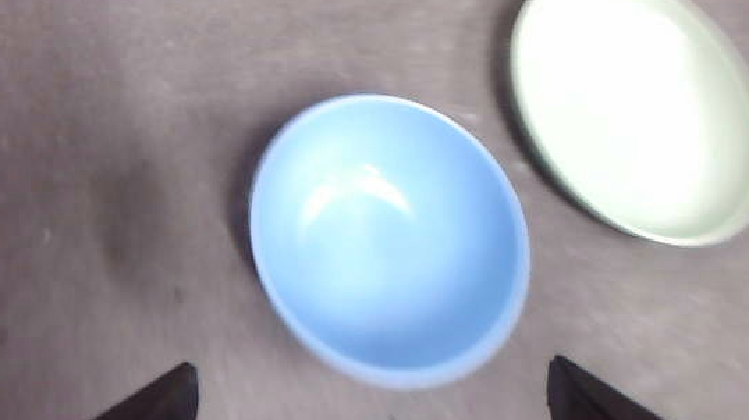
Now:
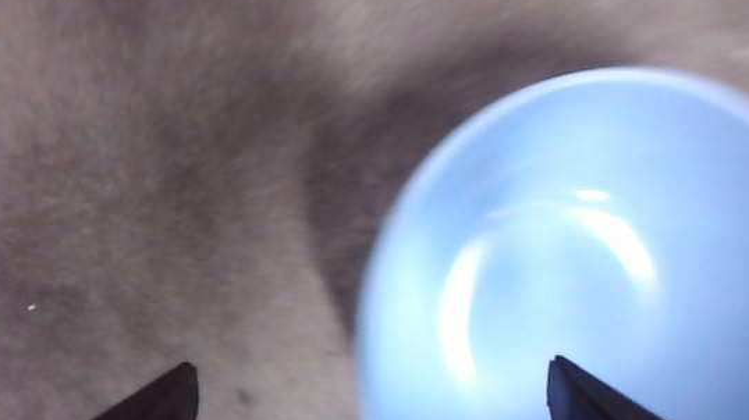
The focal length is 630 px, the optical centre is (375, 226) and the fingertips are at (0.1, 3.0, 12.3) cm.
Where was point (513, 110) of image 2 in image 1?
[322, 115]
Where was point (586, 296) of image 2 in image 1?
[377, 230]
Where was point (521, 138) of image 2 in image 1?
[330, 134]
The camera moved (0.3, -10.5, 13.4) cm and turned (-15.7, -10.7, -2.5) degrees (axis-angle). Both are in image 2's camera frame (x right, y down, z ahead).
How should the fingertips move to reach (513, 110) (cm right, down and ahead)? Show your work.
Match in image 1: (322, 115)
Lens distortion: small
With the camera's turn undone = (322, 115) rotated by (15.7, 10.7, 2.5) degrees = (451, -78)
Parallax in y = -78 - 110 = -188 px
Pixels from centre = -78 - 226 = -304 px
Depth = (focal length * move down - pixels from centre * move ahead) / parallax = (630 * (-10.5) - (-304) * 13.4) / (-188) = (-6615 - (-4073.6)) / (-188) = -2541.4 / (-188) = 13.5 cm
Right of the camera = (x - centre x) * depth / focal length = (513 - 375) * 13.5 / 630 = 3.0 cm
Down from the camera = (y - centre y) * depth / focal length = (110 - 226) * 13.5 / 630 = -2.5 cm
Offset = (right, down, depth) - fingertips = (3.0, -2.5, 13.5) - (0.1, 3.0, 12.3) = (2.9, -5.5, 1.2) cm
If I closed now, would that point be between the fingertips? no
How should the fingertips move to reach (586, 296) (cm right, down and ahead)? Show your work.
Match in image 1: (377, 230)
Lens distortion: small
With the camera's turn undone = (377, 230) rotated by (15.7, 10.7, 2.5) degrees = (503, 54)
Parallax in y = 54 - 296 = -242 px
Pixels from centre = 54 - 226 = -172 px
Depth = (focal length * move down - pixels from centre * move ahead) / parallax = (630 * (-10.5) - (-172) * 13.4) / (-242) = (-6615 - (-2304.8)) / (-242) = -4310.2 / (-242) = 17.8 cm
Right of the camera = (x - centre x) * depth / focal length = (586 - 375) * 17.8 / 630 = 6.0 cm
Down from the camera = (y - centre y) * depth / focal length = (296 - 226) * 17.8 / 630 = 2.0 cm
Offset = (right, down, depth) - fingertips = (6.0, 2.0, 17.8) - (0.1, 3.0, 12.3) = (5.9, -1.0, 5.5) cm
If I closed now, would that point be between the fingertips? no
